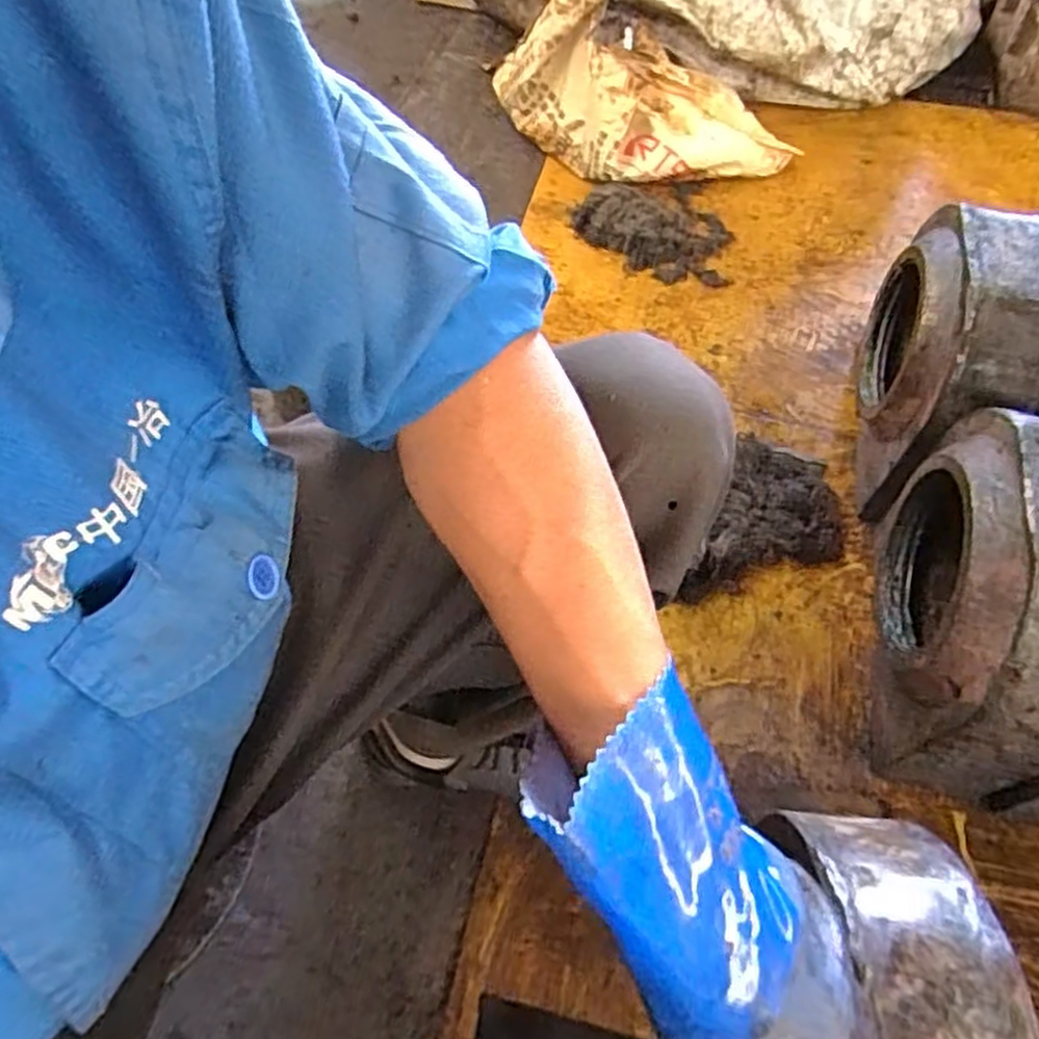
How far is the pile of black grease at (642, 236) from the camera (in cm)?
119.8
